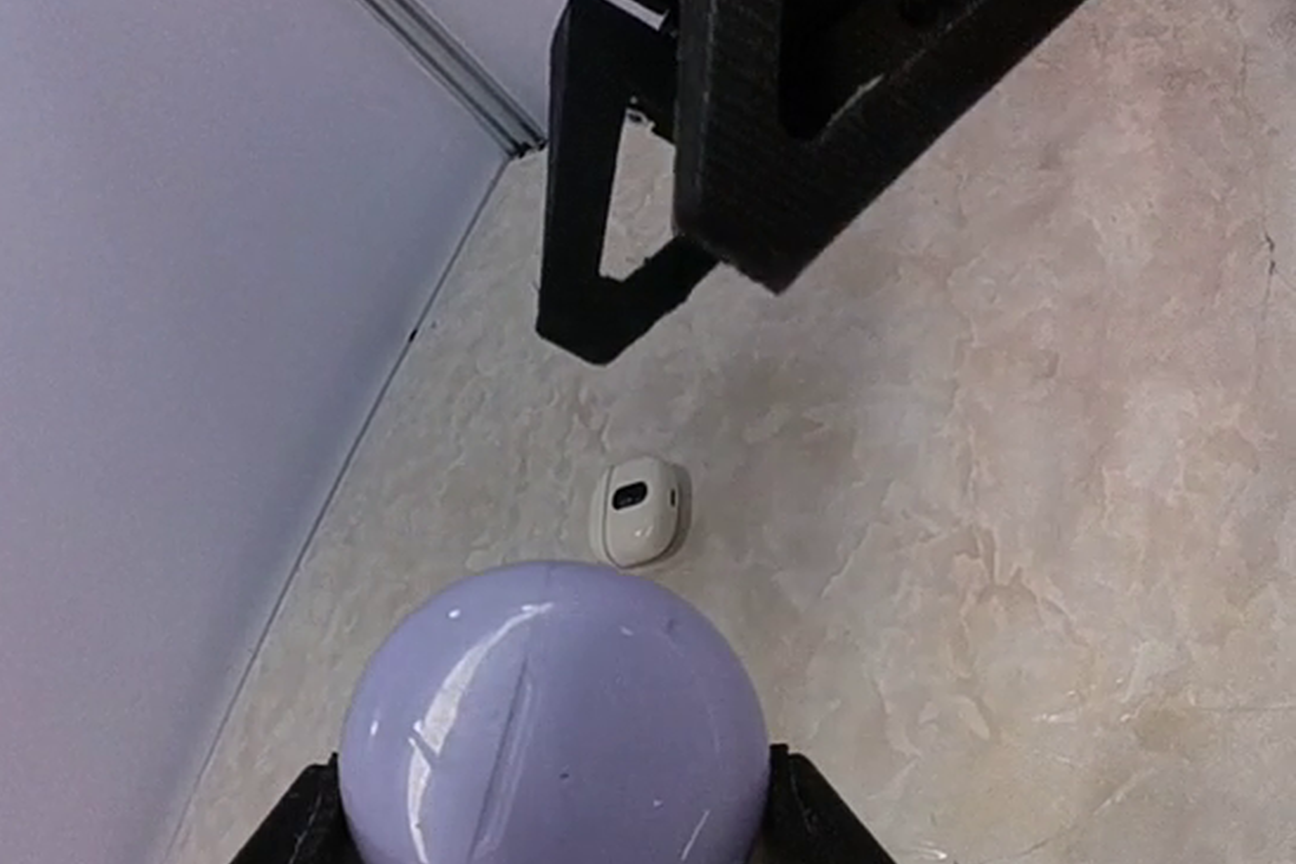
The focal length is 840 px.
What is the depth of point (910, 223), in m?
0.392
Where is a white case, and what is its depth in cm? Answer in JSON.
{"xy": [640, 508], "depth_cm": 37.7}
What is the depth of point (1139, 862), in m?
0.174
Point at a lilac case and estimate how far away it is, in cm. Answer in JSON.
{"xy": [555, 747], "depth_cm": 8.0}
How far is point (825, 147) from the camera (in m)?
0.089
